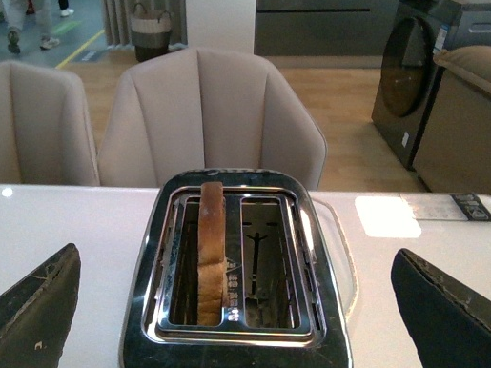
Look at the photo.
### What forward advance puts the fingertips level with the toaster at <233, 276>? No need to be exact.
135 mm

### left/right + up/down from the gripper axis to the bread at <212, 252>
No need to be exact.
Left 3 mm; down 114 mm

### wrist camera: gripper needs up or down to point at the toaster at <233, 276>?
Down

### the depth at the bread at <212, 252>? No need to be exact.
272 mm

